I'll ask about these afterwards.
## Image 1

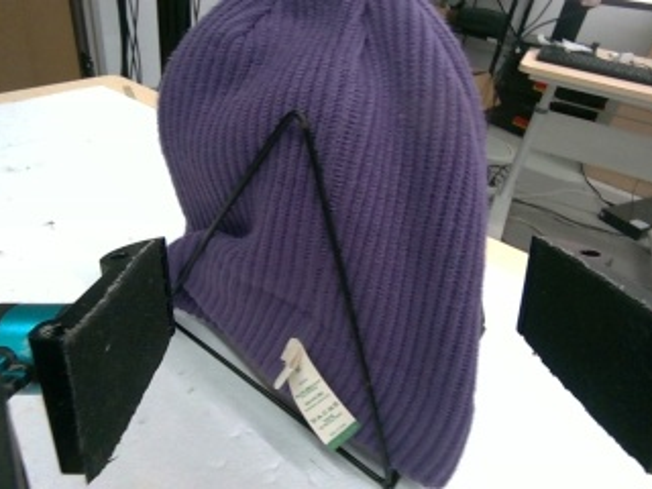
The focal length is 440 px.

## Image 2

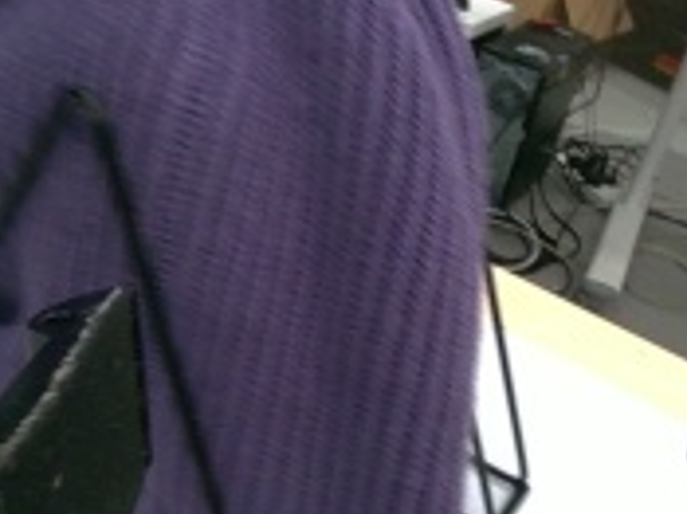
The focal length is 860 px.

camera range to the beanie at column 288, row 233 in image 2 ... 18.4 cm
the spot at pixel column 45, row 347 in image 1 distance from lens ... 5.9 cm
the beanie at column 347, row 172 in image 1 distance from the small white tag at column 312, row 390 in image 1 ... 11.4 cm
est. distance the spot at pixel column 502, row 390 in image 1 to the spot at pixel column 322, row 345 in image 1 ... 15.5 cm
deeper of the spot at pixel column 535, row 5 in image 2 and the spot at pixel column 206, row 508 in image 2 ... the spot at pixel column 535, row 5 in image 2
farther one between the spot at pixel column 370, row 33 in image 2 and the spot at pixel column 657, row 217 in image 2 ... the spot at pixel column 657, row 217 in image 2
